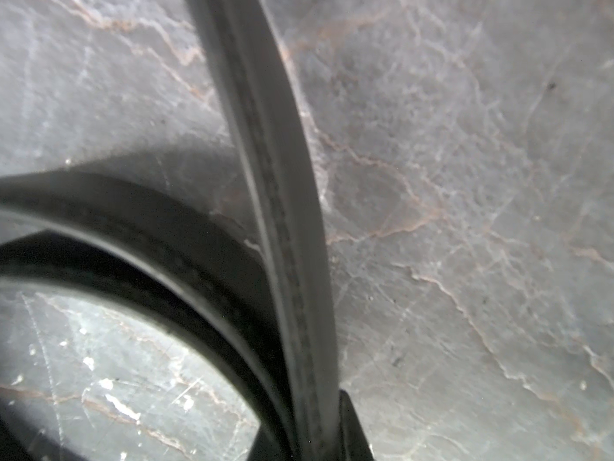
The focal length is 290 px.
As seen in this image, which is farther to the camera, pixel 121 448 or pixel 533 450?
pixel 121 448

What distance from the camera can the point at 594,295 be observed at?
0.08 meters

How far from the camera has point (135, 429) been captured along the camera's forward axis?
0.12 metres

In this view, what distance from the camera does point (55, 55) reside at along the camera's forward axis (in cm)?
8.2

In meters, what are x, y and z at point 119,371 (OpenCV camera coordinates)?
(-0.072, 0.051, 0.112)

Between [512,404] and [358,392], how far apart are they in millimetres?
57

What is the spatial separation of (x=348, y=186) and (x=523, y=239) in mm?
55

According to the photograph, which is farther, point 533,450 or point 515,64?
point 533,450

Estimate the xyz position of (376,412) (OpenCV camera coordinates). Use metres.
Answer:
(0.031, 0.074, 0.126)

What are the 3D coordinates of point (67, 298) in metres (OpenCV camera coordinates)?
(-0.084, 0.023, 0.104)

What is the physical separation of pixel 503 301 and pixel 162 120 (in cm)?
11.6

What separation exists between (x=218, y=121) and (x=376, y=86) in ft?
0.14

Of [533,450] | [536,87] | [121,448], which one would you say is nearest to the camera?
[536,87]

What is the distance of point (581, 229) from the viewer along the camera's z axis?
3.24 inches

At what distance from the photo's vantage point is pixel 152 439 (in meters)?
0.12

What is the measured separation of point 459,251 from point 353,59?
6.3cm

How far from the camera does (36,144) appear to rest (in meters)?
0.09

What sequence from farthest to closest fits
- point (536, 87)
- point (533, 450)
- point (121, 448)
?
point (121, 448), point (533, 450), point (536, 87)

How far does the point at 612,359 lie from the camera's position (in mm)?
85

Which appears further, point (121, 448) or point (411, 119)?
point (121, 448)

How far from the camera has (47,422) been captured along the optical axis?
0.405 feet

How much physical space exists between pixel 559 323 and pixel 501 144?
2.19 inches

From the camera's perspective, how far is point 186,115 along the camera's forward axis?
3.21 inches
